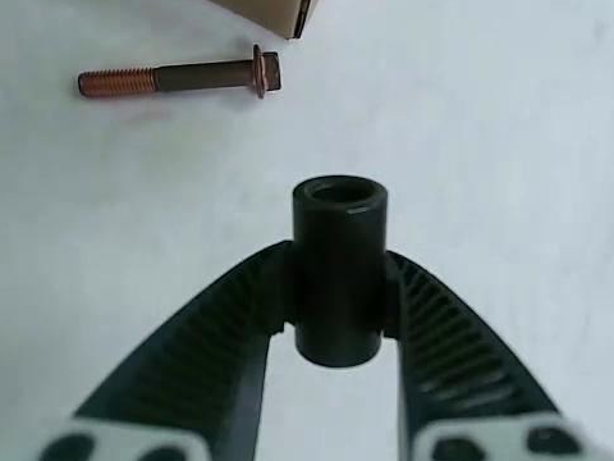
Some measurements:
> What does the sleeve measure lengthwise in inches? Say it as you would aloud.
two inches
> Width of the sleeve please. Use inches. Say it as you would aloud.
one inch
